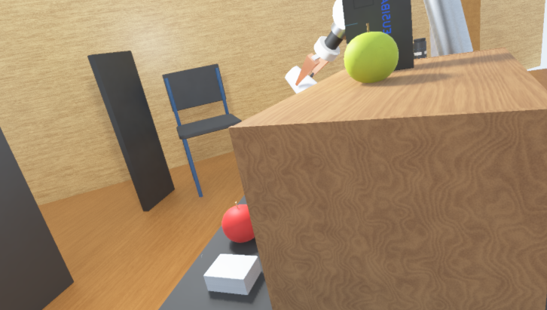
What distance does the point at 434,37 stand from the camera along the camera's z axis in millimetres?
672

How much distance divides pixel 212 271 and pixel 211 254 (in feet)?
0.286

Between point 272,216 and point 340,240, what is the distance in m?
0.072

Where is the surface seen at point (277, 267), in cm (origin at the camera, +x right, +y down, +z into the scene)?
(0.4, 12.1, 35.5)

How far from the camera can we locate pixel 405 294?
0.954ft

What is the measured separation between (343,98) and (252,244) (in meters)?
0.298

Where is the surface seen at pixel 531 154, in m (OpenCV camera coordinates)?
(0.165, 0.000, 0.208)

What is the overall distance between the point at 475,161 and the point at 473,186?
0.020 meters

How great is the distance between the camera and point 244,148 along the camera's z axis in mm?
317

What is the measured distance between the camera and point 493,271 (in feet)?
0.807

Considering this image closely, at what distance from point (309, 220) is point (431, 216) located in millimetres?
107

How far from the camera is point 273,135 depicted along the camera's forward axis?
0.296m

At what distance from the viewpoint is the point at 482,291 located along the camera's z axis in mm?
256

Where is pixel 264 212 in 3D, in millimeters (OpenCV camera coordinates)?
(-9, 58, 335)

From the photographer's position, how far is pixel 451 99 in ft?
0.860

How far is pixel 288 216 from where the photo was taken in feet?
1.058

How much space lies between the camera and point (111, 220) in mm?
2264
